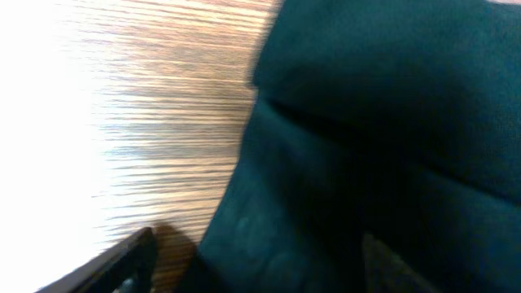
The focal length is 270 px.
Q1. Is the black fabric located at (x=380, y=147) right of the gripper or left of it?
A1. Confirmed: right.

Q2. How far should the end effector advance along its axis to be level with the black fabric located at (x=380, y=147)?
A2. The black fabric located at (x=380, y=147): 1.4 inches.

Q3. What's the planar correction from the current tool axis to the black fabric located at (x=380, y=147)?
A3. The gripper should go 2.1 inches right and 0.8 inches up.

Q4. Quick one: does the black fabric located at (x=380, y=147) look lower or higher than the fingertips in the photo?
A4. The black fabric located at (x=380, y=147) is higher in the photo.

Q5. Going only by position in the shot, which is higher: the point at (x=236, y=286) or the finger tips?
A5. The finger tips are higher in the shot.

